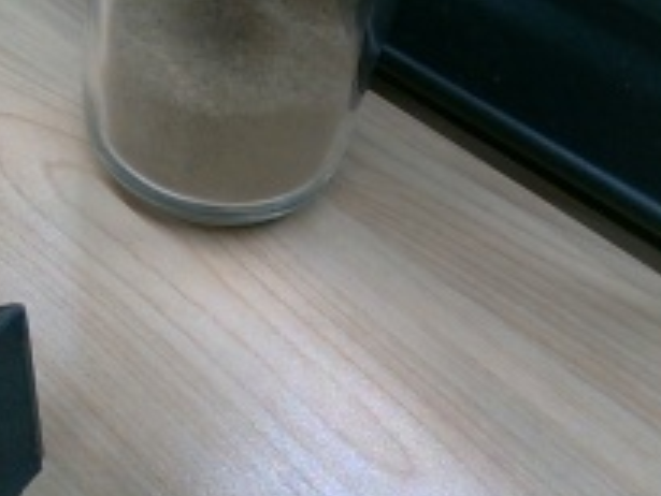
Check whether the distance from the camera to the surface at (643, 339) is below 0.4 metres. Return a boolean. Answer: true
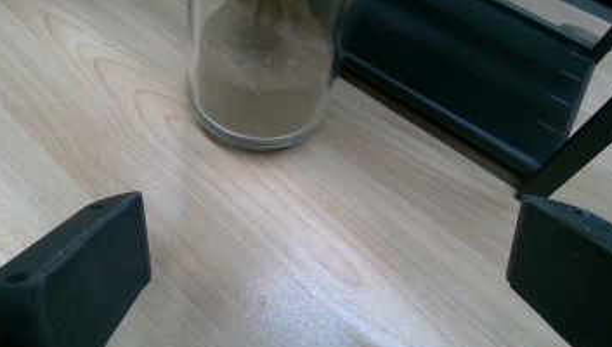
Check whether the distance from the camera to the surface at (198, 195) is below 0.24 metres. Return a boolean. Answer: true
